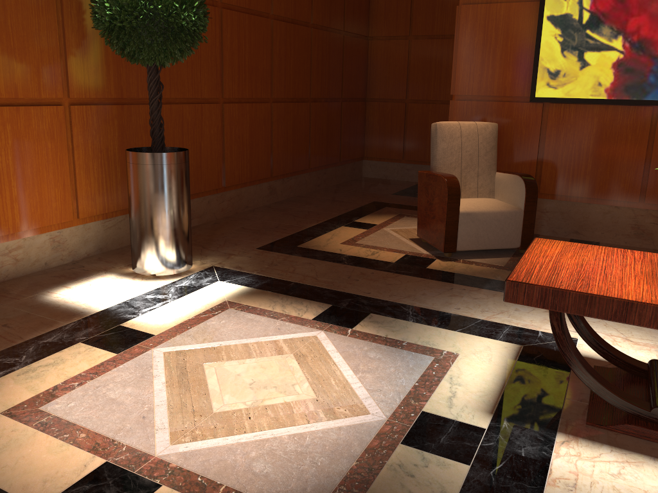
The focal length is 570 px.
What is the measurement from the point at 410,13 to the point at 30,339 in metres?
6.11

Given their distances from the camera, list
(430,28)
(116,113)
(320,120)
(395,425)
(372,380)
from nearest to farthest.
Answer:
(395,425)
(372,380)
(116,113)
(320,120)
(430,28)

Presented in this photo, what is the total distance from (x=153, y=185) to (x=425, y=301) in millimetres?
1792

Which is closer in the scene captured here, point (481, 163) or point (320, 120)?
point (481, 163)

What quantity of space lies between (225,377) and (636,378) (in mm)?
1710

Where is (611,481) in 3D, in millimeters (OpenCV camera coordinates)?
(892, 815, 1798)

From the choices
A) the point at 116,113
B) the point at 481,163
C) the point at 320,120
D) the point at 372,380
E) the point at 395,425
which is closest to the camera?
the point at 395,425

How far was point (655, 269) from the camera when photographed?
2.22 m

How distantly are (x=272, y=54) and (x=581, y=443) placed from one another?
4646 mm

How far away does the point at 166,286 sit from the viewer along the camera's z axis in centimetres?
345

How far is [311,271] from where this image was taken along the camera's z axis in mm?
3809

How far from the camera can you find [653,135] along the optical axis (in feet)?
14.5

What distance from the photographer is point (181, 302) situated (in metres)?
3.21

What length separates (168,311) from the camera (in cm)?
307

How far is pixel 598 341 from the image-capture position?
2423 millimetres

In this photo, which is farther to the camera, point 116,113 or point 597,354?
point 116,113

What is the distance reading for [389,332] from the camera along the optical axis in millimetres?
2866

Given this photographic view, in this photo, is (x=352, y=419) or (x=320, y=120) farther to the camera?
(x=320, y=120)

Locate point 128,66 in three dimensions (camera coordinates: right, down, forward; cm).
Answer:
(-143, -112, 406)

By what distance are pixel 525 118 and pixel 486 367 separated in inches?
115

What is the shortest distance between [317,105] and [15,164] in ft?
12.4

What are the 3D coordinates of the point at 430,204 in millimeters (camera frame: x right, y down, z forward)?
(777, -147, 4347)

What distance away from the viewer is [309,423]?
2.07m
